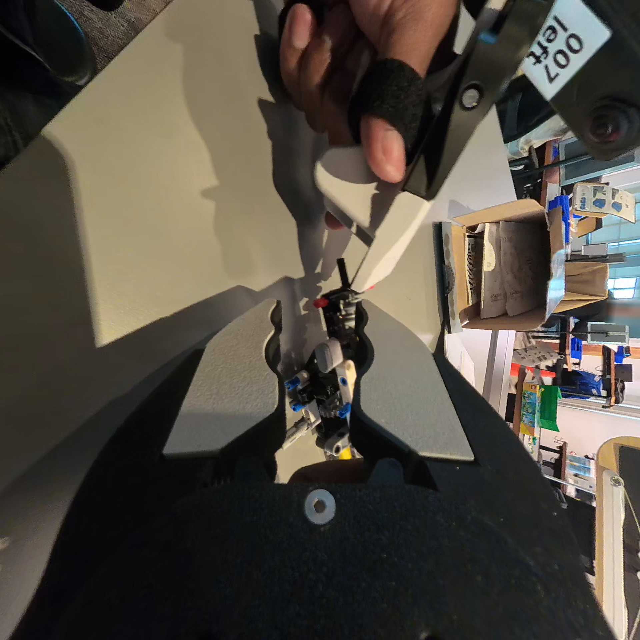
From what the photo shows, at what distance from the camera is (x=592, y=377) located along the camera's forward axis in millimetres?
4323

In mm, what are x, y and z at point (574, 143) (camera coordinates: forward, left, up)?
(1492, -1414, 979)

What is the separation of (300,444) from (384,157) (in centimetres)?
16.9

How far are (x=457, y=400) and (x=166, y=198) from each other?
0.141 m

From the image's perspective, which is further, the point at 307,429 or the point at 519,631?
the point at 307,429

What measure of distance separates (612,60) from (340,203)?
131 millimetres

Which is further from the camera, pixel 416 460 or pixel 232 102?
pixel 232 102

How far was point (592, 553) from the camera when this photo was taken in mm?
1781

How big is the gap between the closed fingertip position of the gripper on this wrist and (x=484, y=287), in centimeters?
35.0

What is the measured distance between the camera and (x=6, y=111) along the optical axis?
0.191 metres

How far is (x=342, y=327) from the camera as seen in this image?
0.147 m

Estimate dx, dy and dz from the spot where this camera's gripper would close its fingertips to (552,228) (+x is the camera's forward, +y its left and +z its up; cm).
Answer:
(18.8, -28.8, 10.5)

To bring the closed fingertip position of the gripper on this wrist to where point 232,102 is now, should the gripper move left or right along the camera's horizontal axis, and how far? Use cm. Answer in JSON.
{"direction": "left", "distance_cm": 4.6}

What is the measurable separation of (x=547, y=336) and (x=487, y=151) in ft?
18.410

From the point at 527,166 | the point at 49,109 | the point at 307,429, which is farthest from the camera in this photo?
the point at 527,166

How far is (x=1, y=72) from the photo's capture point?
0.644 ft

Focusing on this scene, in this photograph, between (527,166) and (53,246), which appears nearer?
(53,246)

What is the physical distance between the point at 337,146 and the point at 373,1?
5.1cm

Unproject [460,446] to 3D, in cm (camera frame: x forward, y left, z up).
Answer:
(6.5, -3.4, -3.0)

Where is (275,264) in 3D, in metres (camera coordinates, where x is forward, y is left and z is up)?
(0.163, 0.027, 0.034)

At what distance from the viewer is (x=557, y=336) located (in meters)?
4.446

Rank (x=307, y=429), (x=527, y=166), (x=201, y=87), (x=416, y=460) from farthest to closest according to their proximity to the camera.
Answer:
1. (x=527, y=166)
2. (x=307, y=429)
3. (x=201, y=87)
4. (x=416, y=460)

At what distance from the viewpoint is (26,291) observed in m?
0.091

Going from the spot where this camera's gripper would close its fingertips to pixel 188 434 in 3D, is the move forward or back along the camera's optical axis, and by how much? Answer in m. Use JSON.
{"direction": "back", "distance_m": 0.079}

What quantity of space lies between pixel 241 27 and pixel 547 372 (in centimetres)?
411.4

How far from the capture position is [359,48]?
0.424ft

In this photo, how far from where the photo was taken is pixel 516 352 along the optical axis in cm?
381.6
